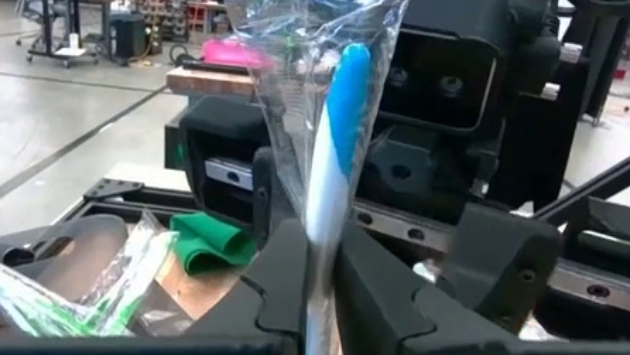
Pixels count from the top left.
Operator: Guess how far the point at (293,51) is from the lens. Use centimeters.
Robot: approximately 11.4 centimeters
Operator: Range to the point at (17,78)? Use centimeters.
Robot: approximately 457.8 centimeters
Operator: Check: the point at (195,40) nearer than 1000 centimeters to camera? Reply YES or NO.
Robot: YES
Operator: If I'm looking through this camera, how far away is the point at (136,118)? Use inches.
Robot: approximately 152.6 inches
